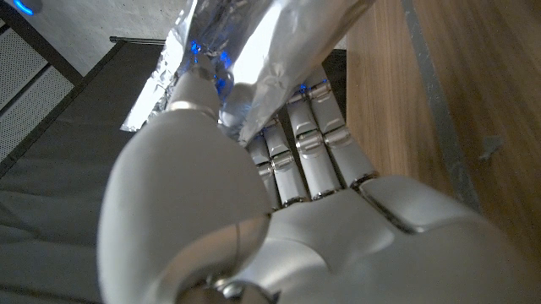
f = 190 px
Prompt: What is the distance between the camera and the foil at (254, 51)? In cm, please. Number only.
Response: 9.5

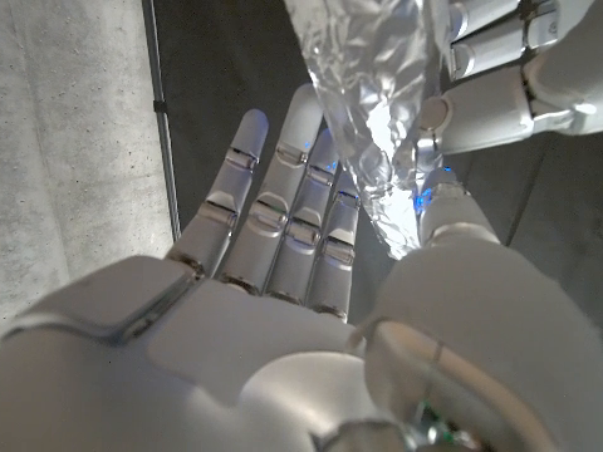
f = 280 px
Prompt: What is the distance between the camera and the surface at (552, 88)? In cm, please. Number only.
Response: 8.8

